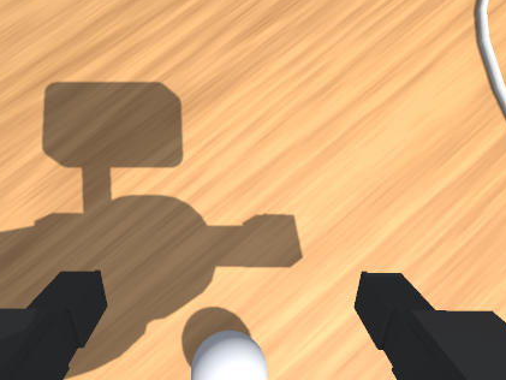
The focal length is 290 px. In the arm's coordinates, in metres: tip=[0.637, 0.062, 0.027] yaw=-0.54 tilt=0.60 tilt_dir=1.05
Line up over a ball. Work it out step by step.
Ball: at (228, 372)
Going straight down, the gripper lands at: (232, 282)
Error right in the picture ~ -0.001 m
Error up in the picture ~ -0.037 m
Picture right, in the arm's axes = (cos(yaw), sin(yaw)) = (cos(-0.54), sin(-0.54)) = (0.858, -0.514)
Picture up, in the arm's axes = (-sin(yaw), cos(yaw)) = (0.514, 0.858)
Move = error right * picture right + error up * picture up = -0.001 * (0.858, -0.514) + (-0.037) * (0.514, 0.858) = (-0.020, -0.031) m
New position = tip + move = (0.637, 0.062) + (-0.020, -0.031) = (0.617, 0.031) m
Distance to move = sqrt((-0.020)**2 + (-0.031)**2) = 0.037 m
Lined up before the move (within 0.02 m)? 0.037 >= 0.02, so no
